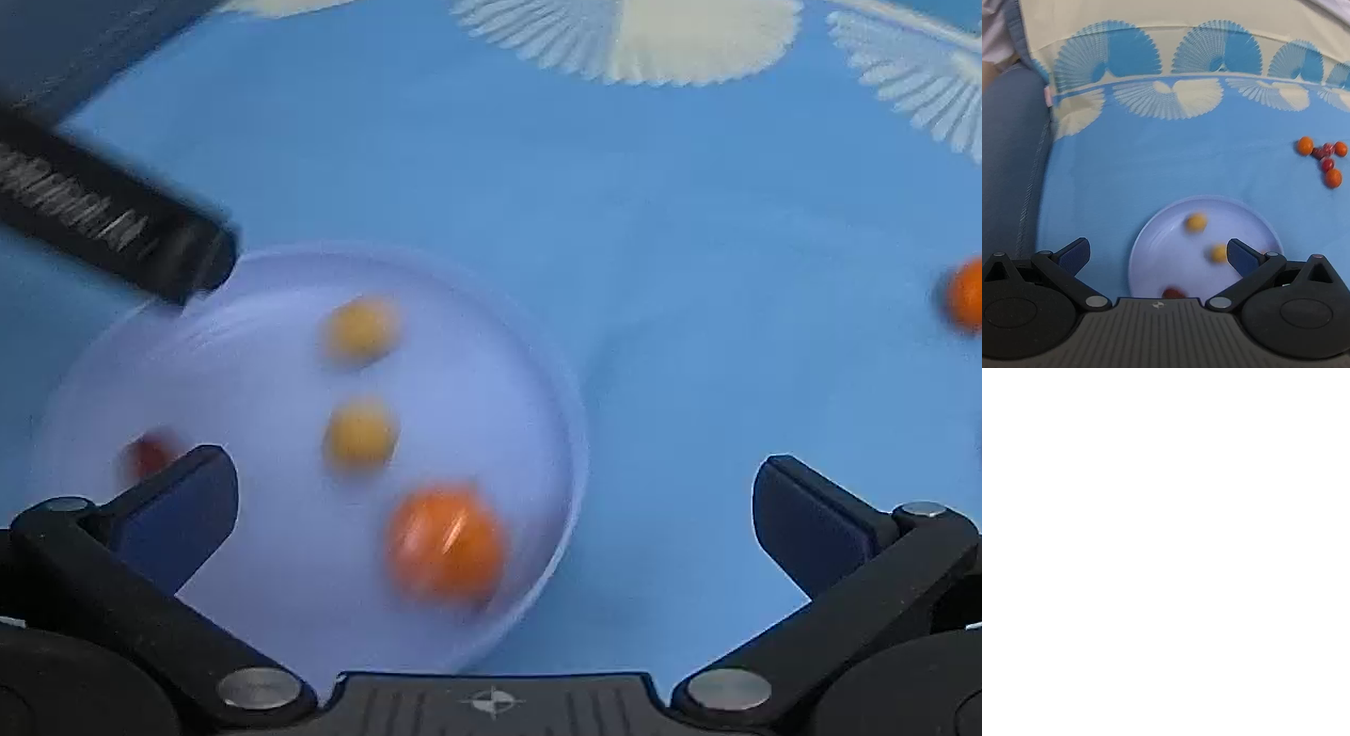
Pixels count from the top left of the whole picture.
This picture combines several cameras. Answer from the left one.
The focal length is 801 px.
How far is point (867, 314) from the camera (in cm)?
35.7
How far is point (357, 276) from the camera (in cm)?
34.3
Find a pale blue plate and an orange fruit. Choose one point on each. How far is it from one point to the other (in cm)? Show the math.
Pale blue plate: at (503, 367), depth ≈ 31.3 cm
Orange fruit: at (445, 543), depth ≈ 24.1 cm
Difference across the image ≈ 5.1 cm
Depth difference = 31.3 − 24.1 = 7.2 cm
Total distance = √(difference across the image² + depth difference²) = √(5.1² + 7.2²) = 8.8 cm
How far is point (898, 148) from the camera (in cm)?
45.2
